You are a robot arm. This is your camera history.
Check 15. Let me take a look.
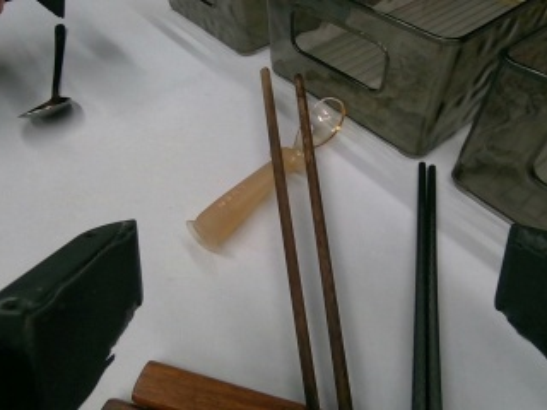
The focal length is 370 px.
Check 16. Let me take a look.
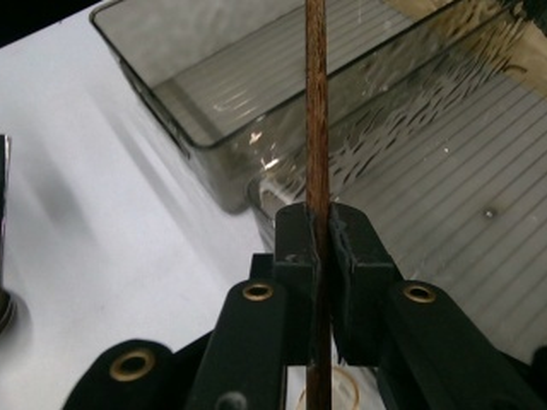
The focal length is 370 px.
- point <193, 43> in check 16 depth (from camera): 31.5 cm
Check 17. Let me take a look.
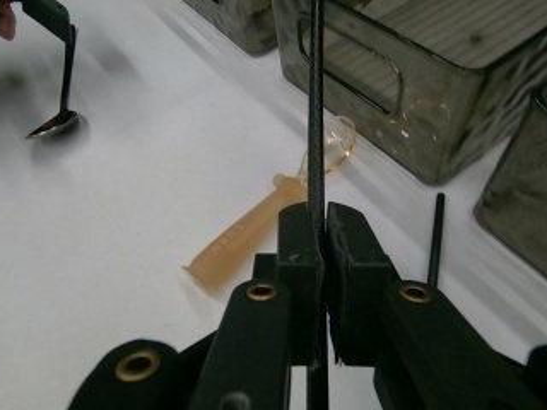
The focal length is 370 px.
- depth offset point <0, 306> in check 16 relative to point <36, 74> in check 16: -11.3 cm
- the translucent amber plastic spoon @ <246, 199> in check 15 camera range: 20.1 cm
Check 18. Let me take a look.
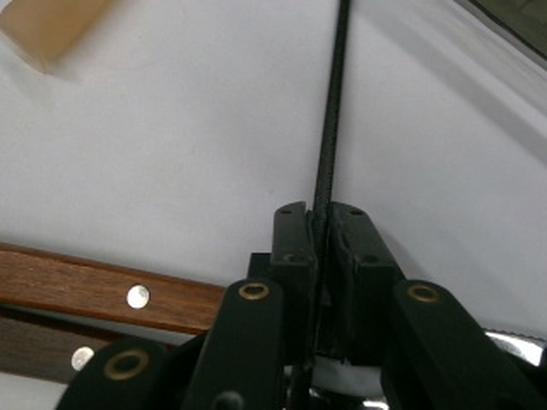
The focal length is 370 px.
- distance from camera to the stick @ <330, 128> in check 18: 12.0 cm
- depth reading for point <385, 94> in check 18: 12.5 cm
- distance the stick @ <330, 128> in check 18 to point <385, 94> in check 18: 2.4 cm
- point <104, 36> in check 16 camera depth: 23.8 cm
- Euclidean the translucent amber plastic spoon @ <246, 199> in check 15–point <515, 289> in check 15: 14.0 cm
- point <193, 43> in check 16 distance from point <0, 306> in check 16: 24.0 cm
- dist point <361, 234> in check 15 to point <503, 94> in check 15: 9.2 cm
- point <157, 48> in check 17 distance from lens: 33.5 cm
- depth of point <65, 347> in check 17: 18.5 cm
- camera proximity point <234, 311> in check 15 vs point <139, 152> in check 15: point <234, 311> in check 15
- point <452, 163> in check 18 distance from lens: 11.6 cm
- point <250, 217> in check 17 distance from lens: 19.7 cm
